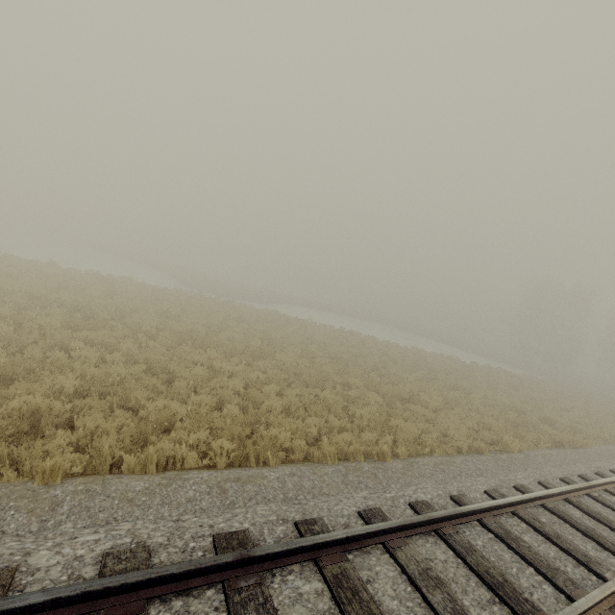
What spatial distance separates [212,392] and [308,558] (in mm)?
5287

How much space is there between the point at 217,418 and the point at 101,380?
3196mm

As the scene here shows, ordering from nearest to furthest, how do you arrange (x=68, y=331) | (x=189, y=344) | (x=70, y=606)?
(x=70, y=606) < (x=68, y=331) < (x=189, y=344)

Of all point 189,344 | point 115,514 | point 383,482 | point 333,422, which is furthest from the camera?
point 189,344

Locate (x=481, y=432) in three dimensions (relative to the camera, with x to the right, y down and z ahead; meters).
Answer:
(6.19, 4.45, 10.91)

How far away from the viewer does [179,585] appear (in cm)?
289

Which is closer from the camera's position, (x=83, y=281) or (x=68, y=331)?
(x=68, y=331)

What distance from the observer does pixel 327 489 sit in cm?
521

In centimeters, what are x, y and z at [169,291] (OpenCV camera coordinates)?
(-1059, -122, 2361)

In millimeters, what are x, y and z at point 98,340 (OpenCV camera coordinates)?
(-6308, 1001, 9281)

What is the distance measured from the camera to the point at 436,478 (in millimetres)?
6527

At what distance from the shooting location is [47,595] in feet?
7.97

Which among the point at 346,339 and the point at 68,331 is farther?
the point at 346,339

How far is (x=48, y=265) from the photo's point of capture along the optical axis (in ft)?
64.1

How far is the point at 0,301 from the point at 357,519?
1461 centimetres

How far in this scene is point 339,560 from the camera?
11.9ft

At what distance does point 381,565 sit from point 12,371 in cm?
791

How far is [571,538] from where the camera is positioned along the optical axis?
5.40 metres

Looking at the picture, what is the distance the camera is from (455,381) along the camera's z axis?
61.1 ft

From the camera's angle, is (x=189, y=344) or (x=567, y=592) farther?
(x=189, y=344)

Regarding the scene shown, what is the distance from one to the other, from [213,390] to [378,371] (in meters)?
9.23
